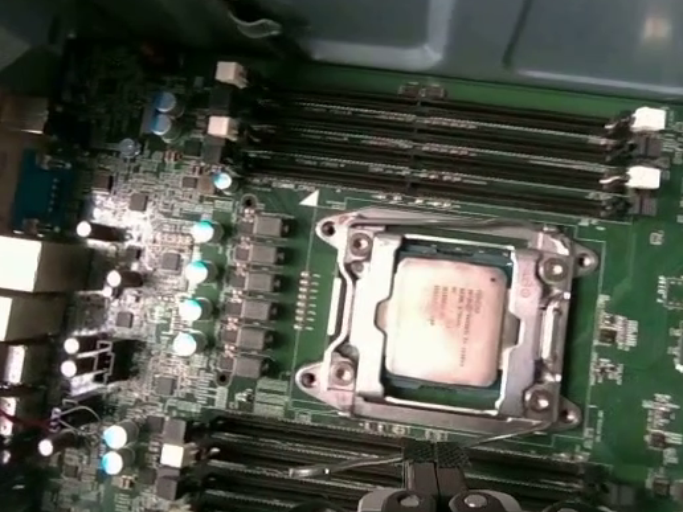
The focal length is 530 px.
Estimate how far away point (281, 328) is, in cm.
19.4
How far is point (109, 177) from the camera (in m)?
0.200
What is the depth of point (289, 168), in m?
0.195
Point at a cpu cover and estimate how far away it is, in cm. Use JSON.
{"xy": [553, 314], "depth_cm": 18.4}
